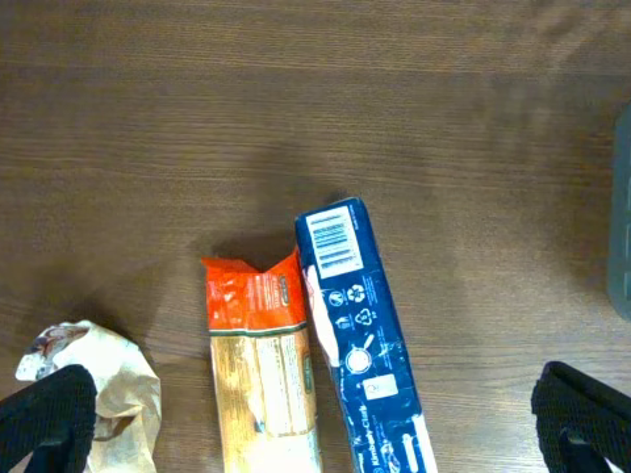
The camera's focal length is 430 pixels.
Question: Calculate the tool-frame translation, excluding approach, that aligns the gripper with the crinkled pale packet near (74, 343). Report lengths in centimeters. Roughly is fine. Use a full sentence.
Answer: The in-plane displacement from the gripper axis to the crinkled pale packet near (74, 343) amounts to 20 centimeters left and 15 centimeters down.

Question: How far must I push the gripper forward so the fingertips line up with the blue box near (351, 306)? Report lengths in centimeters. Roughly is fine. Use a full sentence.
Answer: Along the tool axis, the blue box near (351, 306) sits beyond the tool tip by 17 centimeters.

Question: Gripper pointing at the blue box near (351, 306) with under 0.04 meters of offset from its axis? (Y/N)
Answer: N

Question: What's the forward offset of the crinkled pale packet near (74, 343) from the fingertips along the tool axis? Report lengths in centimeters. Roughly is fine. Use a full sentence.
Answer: The forward distance from the fingertips along the gripper's pointing direction to the crinkled pale packet near (74, 343) is 19 centimeters.

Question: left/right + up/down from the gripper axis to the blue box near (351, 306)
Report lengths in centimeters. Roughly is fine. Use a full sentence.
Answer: The sideways and vertical offset from the gripper's axis to the blue box near (351, 306) is 2 centimeters right and 10 centimeters down.

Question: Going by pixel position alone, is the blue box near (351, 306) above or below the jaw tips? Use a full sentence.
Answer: In the picture, the blue box near (351, 306) is above the jaw tips.

